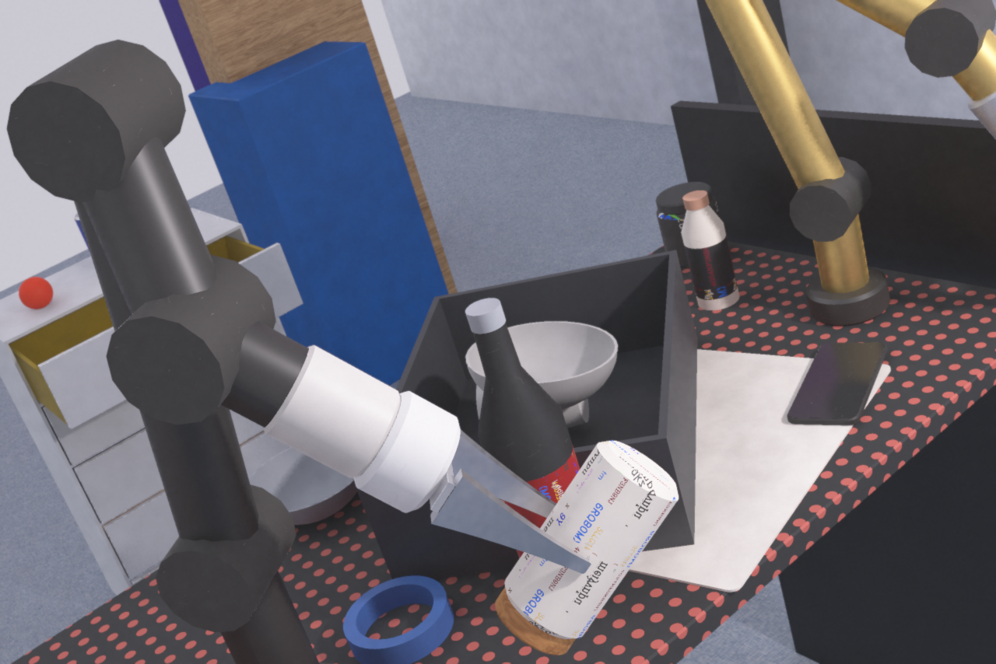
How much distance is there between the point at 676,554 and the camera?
117.2 cm

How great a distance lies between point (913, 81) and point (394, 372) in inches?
71.06

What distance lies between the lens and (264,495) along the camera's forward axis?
1.027m

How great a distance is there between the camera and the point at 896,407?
128.6 centimetres

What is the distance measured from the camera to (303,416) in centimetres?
84.1

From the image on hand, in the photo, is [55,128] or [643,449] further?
[643,449]

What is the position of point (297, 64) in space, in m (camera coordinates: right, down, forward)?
(-0.519, -0.692, 3.277)

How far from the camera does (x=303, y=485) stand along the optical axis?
4.816 ft

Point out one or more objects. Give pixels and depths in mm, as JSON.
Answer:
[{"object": "bowl", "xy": [559, 358], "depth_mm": 1385}, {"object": "phone", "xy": [838, 384], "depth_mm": 1334}]

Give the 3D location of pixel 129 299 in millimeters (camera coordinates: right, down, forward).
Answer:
(-242, -21, 831)

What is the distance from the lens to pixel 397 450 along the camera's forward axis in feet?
2.796

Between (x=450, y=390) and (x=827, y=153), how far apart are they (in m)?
0.513

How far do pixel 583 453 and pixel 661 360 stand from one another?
376mm

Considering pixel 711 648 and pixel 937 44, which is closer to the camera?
pixel 937 44

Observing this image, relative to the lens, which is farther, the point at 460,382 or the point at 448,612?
the point at 460,382

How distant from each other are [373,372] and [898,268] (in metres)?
2.104

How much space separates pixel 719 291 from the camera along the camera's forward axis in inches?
61.73

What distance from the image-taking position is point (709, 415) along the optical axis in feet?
4.482
